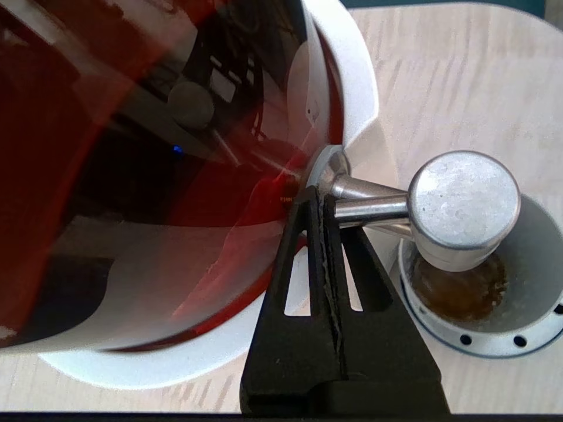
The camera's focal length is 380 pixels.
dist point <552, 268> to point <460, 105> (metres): 0.22
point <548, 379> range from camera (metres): 0.29
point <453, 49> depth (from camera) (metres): 0.38
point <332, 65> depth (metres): 0.15
